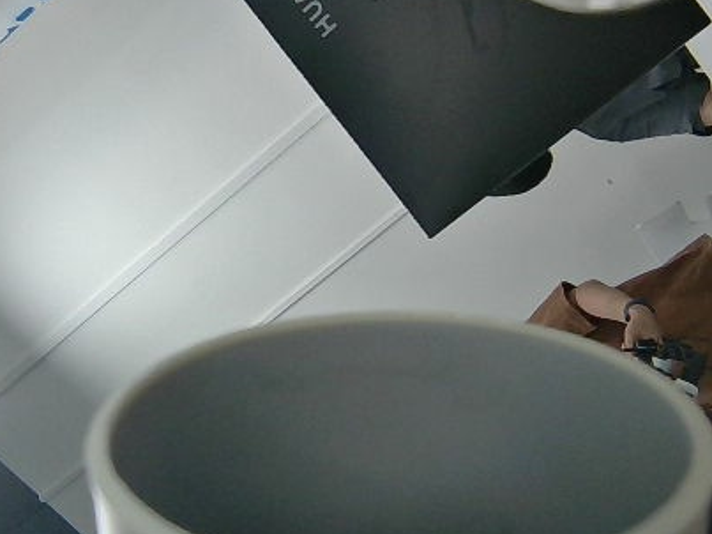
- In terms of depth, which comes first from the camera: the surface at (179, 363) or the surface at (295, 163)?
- The surface at (179, 363) is closer.
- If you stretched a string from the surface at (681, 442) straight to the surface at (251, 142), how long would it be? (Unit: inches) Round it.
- I get 101 inches.
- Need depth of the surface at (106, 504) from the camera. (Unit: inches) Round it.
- About 4 inches from the camera.
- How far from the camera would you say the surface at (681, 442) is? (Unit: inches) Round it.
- Depth: 6 inches.
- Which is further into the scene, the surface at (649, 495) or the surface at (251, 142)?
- The surface at (251, 142), I'd say.
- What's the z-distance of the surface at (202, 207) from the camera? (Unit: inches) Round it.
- 106 inches or so.
